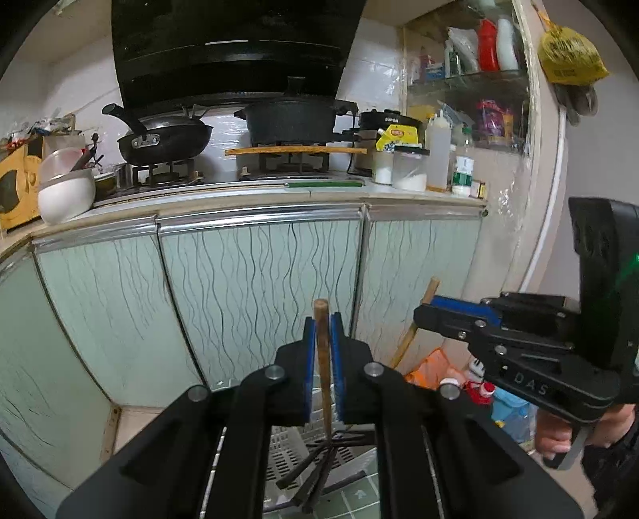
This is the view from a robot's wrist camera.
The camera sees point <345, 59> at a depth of 67.0 cm.
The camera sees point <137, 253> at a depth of 42.3 cm.
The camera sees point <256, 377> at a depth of 7.6 cm.
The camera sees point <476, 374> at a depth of 67.2 cm.
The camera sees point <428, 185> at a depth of 64.5 cm.
